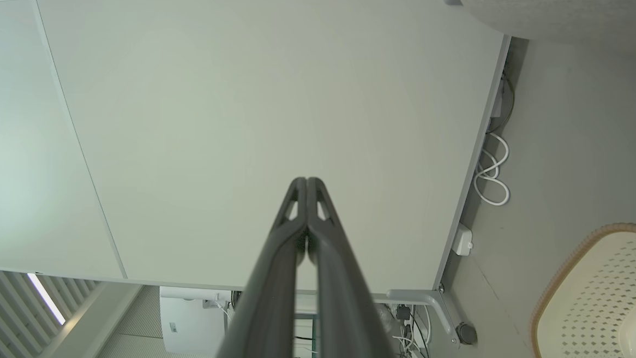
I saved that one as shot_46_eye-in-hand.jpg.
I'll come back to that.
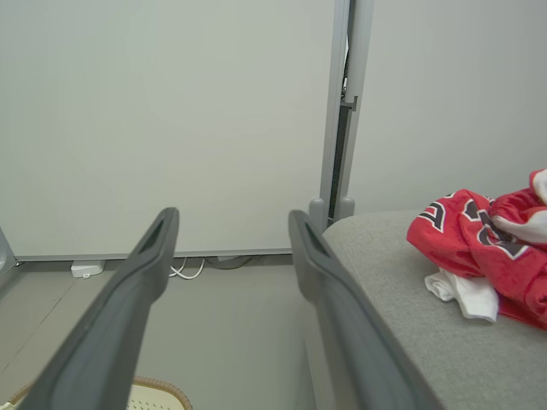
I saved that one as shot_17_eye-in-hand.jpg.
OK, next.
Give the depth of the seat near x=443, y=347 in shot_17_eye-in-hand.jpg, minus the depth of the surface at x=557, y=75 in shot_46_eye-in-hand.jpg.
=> -308 millimeters
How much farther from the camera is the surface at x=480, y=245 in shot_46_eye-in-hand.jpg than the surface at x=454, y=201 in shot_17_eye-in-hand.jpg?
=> 536 millimeters
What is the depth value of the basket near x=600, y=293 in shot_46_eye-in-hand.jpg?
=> 398 millimeters
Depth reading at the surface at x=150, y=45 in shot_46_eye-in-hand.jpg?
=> 633 millimeters
